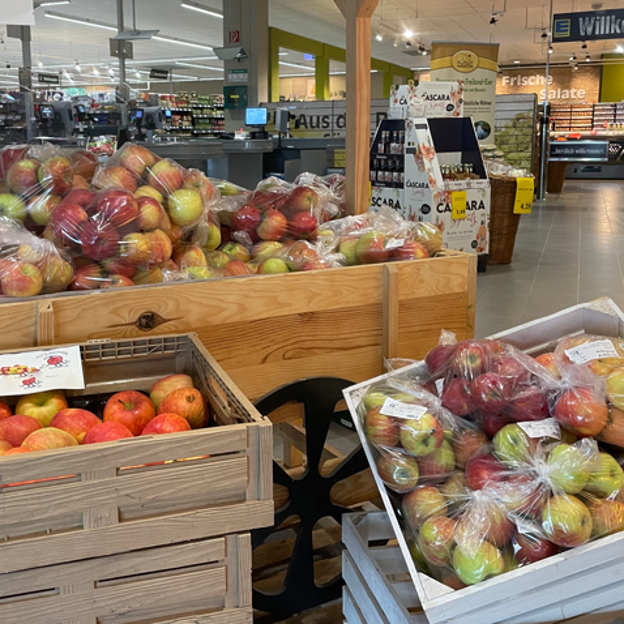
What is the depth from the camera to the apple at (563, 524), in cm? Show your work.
Edges: (567, 494), (567, 548)
Real span across the line of sight ≈ 8.5 cm
Span in pixels = 548 - 494 = 54 px
Focal length ≈ 740 px
Distance = focal length * real span / span in pixels = 740 * 8.5 / 54 = 116.5 cm
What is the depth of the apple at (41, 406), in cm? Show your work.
Edges: (14, 413), (67, 404)
Real span across the line of sight ≈ 10.2 cm
Span in pixels = sqrt((67 - 14)^2 + (413 - 404)^2) = 54 px
Distance = focal length * real span / span in pixels = 740 * 10.2 / 54 = 139.8 cm
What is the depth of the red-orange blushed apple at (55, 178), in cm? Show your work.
Edges: (56, 156), (56, 195)
Real span across the line of sight ≈ 9.7 cm
Span in pixels = 195 - 156 = 39 px
Distance = focal length * real span / span in pixels = 740 * 9.7 / 39 = 184.1 cm
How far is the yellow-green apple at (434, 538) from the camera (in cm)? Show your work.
Edges: (438, 515), (438, 566)
Real span across the line of sight ≈ 8.5 cm
Span in pixels = 566 - 515 = 51 px
Distance = focal length * real span / span in pixels = 740 * 8.5 / 51 = 123.3 cm
